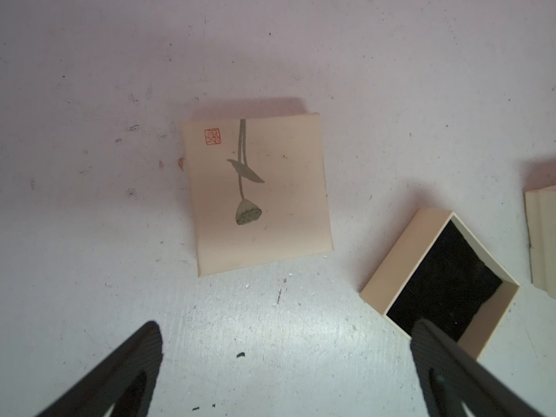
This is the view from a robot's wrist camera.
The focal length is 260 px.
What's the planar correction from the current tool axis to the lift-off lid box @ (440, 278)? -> You'd move 4.4 inches to the right and 2.0 inches down.
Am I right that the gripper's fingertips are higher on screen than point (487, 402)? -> Yes.
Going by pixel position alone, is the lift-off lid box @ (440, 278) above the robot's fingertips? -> Yes.
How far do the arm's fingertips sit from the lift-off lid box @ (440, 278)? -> My estimate: 5.7 inches.
